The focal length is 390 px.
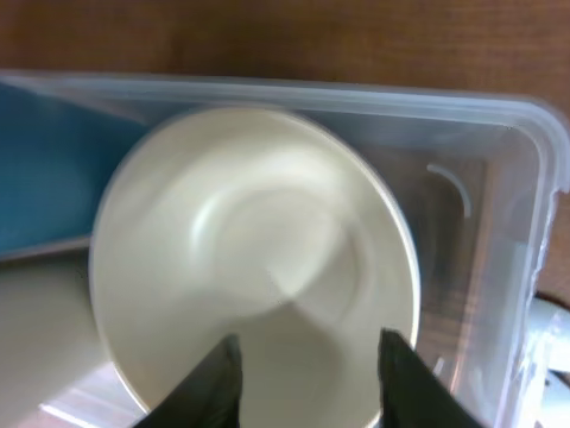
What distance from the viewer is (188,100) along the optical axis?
0.19m

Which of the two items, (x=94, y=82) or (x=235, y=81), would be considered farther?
(x=235, y=81)

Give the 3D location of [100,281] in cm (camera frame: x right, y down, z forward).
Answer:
(-9.7, 3.5, 20.7)

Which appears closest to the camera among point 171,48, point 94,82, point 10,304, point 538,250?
point 538,250

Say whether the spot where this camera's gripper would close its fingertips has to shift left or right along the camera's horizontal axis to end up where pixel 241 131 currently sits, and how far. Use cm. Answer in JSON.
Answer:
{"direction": "left", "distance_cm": 2.5}

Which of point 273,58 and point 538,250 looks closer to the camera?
point 538,250

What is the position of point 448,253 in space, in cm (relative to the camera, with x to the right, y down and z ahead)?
(10.1, 2.5, 23.4)

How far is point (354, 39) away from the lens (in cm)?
24.8

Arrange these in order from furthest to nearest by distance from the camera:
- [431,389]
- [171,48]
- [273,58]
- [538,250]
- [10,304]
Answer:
[171,48] → [273,58] → [10,304] → [538,250] → [431,389]

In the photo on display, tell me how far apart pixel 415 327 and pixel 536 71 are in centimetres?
16.2

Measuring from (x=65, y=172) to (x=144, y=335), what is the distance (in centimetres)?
9.8

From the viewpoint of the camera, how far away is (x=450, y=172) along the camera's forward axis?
0.758 ft

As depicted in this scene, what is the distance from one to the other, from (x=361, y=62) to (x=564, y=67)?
115 millimetres

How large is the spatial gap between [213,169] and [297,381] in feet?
0.43

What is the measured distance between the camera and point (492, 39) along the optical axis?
0.22 metres

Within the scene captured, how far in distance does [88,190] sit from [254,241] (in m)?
0.10

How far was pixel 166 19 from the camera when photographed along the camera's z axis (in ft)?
0.97

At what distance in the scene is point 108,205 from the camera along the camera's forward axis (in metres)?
0.20

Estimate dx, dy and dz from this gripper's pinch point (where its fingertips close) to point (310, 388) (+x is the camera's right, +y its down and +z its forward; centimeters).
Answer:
(1.1, 6.2, 11.9)

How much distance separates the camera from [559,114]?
20.9 cm

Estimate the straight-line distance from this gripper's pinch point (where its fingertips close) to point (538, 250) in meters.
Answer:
0.10

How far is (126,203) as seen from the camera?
0.21 meters

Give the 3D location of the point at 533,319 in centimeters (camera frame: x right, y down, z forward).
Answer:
(14.5, 6.1, 21.7)

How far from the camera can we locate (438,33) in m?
0.23

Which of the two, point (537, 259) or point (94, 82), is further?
point (94, 82)

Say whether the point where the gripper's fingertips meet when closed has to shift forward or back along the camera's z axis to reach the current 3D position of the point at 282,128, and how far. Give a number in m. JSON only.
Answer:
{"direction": "forward", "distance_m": 0.086}

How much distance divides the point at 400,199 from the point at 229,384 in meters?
0.19
